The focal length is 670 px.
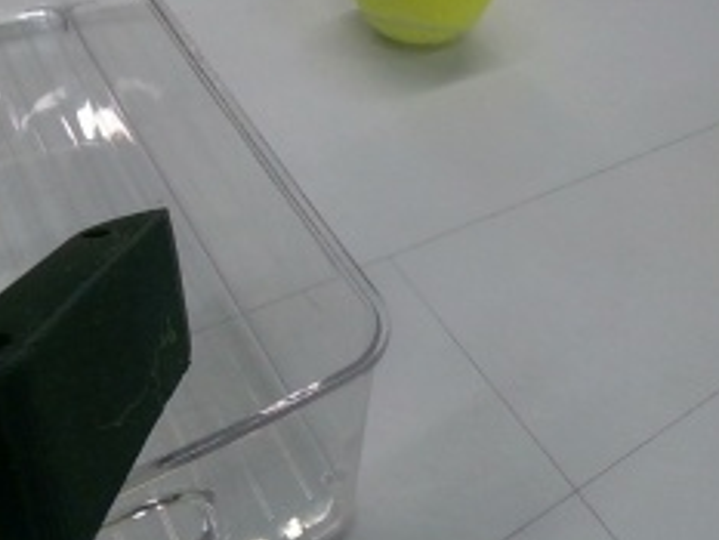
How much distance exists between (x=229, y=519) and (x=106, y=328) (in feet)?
0.31

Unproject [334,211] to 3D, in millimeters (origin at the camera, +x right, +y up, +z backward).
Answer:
(-8, 19, -228)

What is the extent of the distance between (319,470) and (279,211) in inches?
3.67

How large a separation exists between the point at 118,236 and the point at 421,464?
0.354 feet

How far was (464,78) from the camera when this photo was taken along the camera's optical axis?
0.29m

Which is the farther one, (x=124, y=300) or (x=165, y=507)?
(x=165, y=507)

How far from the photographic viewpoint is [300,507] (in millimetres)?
160

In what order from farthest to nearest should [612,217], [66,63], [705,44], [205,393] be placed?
[705,44] → [66,63] → [612,217] → [205,393]

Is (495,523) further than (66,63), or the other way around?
(66,63)

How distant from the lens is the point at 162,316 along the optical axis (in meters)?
0.09

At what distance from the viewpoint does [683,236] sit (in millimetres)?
232

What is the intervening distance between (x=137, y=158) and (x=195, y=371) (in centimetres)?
9.1

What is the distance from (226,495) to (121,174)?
122 mm

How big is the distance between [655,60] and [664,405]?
0.20 m

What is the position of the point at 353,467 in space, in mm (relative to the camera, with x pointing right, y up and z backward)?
(-1, -49, -166)

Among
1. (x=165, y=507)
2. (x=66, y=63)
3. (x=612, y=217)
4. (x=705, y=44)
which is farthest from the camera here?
(x=705, y=44)

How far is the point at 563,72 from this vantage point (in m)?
0.30

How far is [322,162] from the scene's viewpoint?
24.5cm

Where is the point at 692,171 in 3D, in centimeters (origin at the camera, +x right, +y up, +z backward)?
(13.3, 4.0, -25.7)

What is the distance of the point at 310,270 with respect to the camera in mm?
211

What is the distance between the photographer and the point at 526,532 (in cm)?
15.8

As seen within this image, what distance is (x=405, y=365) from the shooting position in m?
0.19

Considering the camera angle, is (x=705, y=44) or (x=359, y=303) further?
(x=705, y=44)
